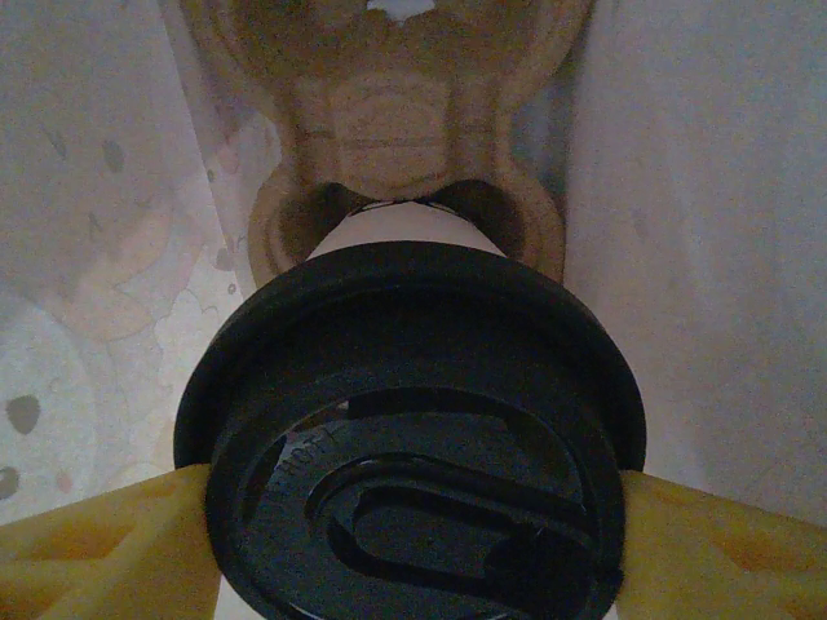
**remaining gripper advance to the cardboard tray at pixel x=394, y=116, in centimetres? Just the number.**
12.2

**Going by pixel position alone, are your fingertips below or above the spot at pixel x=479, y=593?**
above

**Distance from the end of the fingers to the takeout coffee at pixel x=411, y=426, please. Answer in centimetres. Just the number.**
2.4

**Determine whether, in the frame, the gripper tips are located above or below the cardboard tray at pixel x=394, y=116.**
below

